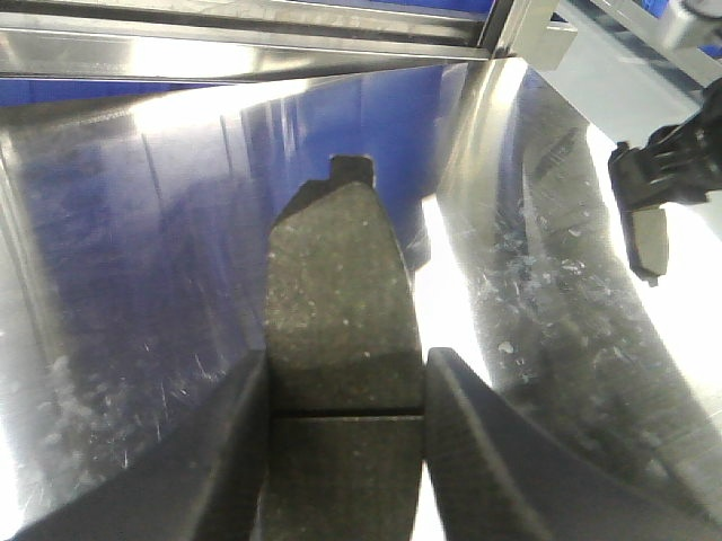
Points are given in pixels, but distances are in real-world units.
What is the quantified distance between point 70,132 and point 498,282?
1.246ft

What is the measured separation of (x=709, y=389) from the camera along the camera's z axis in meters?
0.399

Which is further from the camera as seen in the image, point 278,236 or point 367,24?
point 367,24

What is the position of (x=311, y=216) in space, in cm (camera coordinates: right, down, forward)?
(-0.7, -0.6, 11.5)

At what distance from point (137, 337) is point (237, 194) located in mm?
155

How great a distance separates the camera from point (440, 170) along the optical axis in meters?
0.533

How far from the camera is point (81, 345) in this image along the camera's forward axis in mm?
342

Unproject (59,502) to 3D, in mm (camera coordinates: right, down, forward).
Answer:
(-140, 124, 273)

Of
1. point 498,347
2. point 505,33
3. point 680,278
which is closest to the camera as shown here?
point 498,347

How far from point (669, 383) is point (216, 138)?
0.415 metres

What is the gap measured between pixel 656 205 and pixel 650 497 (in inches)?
7.78

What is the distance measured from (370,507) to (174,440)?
4.7cm

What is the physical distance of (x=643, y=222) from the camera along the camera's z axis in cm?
41.2

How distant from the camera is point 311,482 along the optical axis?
0.108 metres

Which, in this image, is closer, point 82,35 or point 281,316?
point 281,316

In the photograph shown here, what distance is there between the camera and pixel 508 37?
69.5cm

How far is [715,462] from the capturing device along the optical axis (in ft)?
1.179

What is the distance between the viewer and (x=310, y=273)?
0.371 ft

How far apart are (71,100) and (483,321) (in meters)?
0.410

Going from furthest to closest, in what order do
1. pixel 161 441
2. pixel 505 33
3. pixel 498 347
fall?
pixel 505 33, pixel 498 347, pixel 161 441

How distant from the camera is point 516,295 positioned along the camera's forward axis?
437mm

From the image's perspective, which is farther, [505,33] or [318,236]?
[505,33]

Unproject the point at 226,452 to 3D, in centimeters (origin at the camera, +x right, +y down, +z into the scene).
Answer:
(-1.6, 2.8, 7.6)
